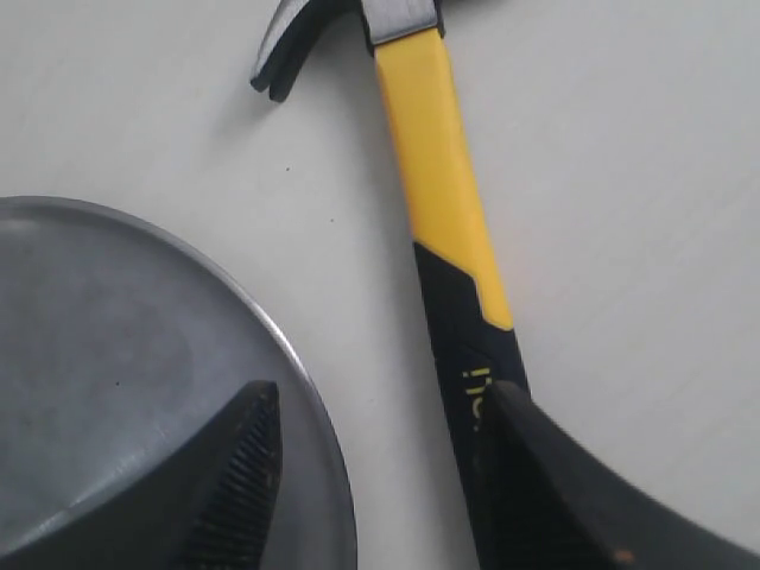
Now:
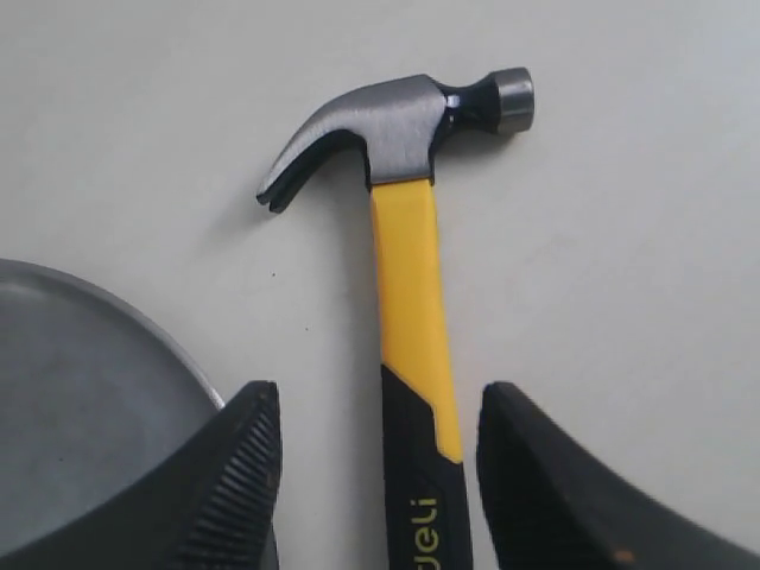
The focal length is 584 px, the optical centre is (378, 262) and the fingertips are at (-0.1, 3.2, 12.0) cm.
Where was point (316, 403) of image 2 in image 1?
[353, 294]
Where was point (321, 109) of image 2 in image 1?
out of view
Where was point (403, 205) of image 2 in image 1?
[411, 63]
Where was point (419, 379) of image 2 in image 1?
[455, 251]
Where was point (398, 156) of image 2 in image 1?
[398, 6]
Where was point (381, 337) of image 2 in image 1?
[409, 214]
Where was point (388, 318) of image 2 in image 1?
[413, 192]
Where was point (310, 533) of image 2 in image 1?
[369, 420]
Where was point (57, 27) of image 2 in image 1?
out of view
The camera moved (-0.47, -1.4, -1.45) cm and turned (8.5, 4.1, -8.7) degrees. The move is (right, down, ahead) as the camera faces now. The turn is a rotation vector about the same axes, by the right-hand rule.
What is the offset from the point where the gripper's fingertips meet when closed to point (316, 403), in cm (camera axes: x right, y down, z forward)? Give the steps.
Same point in image 1: (353, 294)
Lens distortion: small
With the camera's turn undone = (353, 294) rotated by (-8.5, -4.1, 8.7) degrees = (299, 375)
Disparity in y = 375 - 403 = -28 px
Pixels from centre = 375 - 262 = 113 px
Depth = (focal length · move down - pixels from centre · move ahead) / disparity = (584 · (-1.4) - 113 · (-1.45)) / (-28) = (-817.6 - (-163.85)) / (-28) = -653.75 / (-28) = 23.3 cm
Right of the camera = (x - centre x) · depth / focal length = (316 - 378) · 23.3 / 584 = -2.5 cm
Down from the camera = (y - centre y) · depth / focal length = (403 - 262) · 23.3 / 584 = 5.6 cm
Offset = (right, down, depth) - fingertips = (-2.5, 5.6, 23.3) - (-0.1, 3.2, 12.0) = (-2.4, 2.4, 11.3) cm
Would the fingertips close on that exact spot? no
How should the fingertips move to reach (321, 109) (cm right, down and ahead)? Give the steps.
Same point in image 1: out of view, so can't triangulate
Depth by eye ≈ 22.7 cm
Right of the camera = (x - centre x) · depth / focal length = (321 - 378) · 22.7 / 584 = -2.2 cm
Down from the camera = (y - centre y) · depth / focal length = (109 - 262) · 22.7 / 584 = -5.9 cm
Offset = (right, down, depth) - fingertips = (-2.2, -5.9, 22.7) - (-0.1, 3.2, 12.0) = (-2.1, -9.1, 10.7) cm
Would the fingertips close on that exact spot? no
